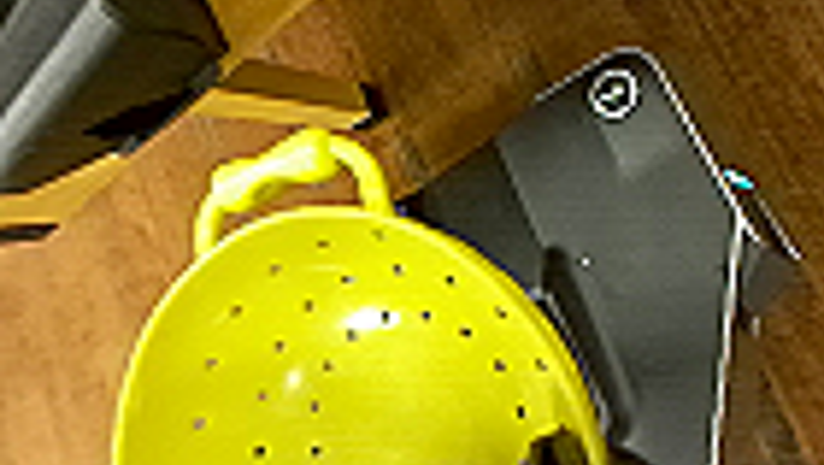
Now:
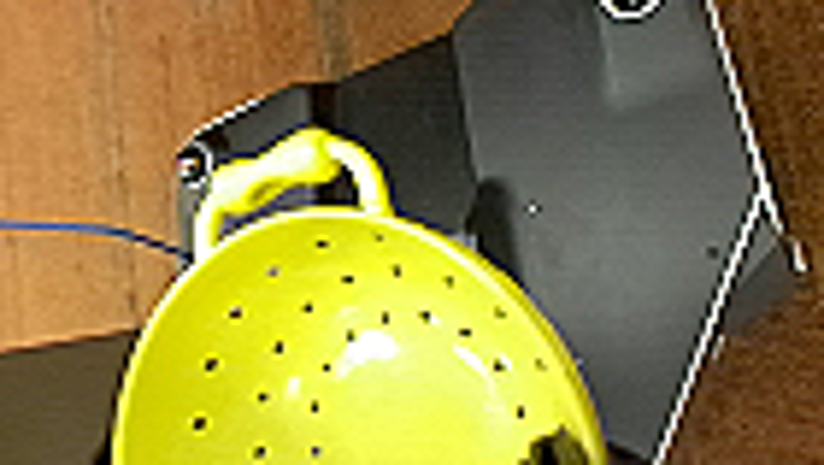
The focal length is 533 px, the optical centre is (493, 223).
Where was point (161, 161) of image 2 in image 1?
hidden
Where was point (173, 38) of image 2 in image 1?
hidden
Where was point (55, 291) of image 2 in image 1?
hidden
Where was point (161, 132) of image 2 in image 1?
hidden
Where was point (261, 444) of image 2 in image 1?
moved
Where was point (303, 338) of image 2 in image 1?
moved
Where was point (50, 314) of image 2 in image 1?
hidden
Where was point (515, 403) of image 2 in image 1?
moved
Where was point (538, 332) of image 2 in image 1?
on the gripper
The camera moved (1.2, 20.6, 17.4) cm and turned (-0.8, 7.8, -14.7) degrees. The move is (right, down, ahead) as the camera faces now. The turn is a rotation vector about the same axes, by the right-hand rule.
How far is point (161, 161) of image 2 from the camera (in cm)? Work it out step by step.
Match in image 1: hidden, so can't triangulate
Depth: about 110.3 cm
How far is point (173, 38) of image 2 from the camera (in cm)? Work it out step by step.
Match in image 1: hidden, so can't triangulate
Depth: about 109.8 cm
